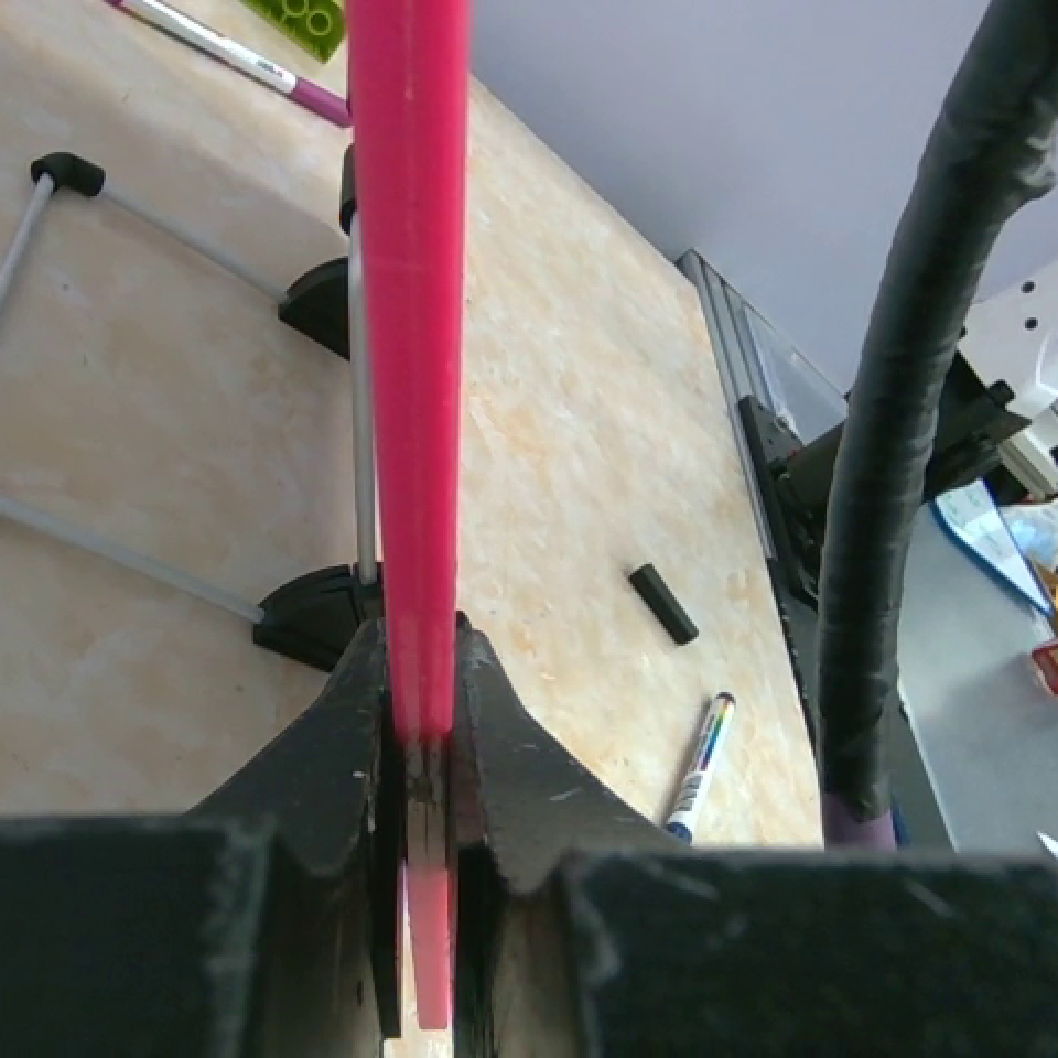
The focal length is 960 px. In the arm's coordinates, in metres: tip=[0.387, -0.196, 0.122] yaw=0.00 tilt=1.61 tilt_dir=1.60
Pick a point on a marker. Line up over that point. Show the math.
Marker: pixel (307, 93)
Spot straight below the gripper: (130, 881)
Offset right in the image ≈ -0.001 m
Offset up in the image ≈ 0.407 m
Image right, in the arm's axes = (cos(yaw), sin(yaw)) = (cos(0.00), sin(0.00)) = (1.000, 0.000)
Image up, in the arm's axes = (-sin(yaw), cos(yaw)) = (0.000, 1.000)
Move = offset right × image right + offset up × image up = -0.001 × (1.000, 0.000) + 0.407 × (0.000, 1.000) = (-0.001, 0.407) m
New position = tip + move = (0.387, -0.196) + (-0.001, 0.407) = (0.386, 0.211) m
Length of the move = √((-0.001)² + 0.407²) = 0.407 m
Already lined up (within 0.02 m)? 0.407 ≥ 0.02, so no
